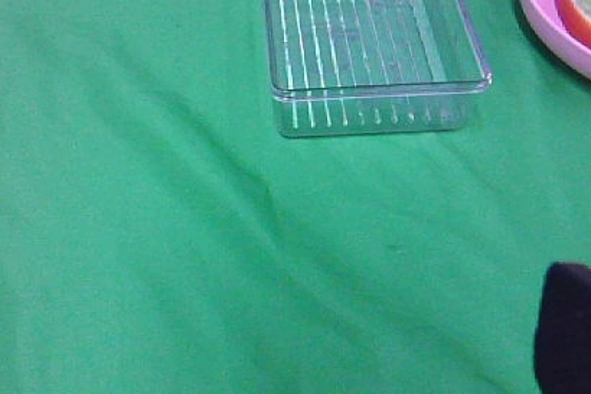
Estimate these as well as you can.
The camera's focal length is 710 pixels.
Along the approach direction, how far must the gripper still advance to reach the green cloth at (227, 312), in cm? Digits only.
22.3
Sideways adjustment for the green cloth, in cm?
left 1.0
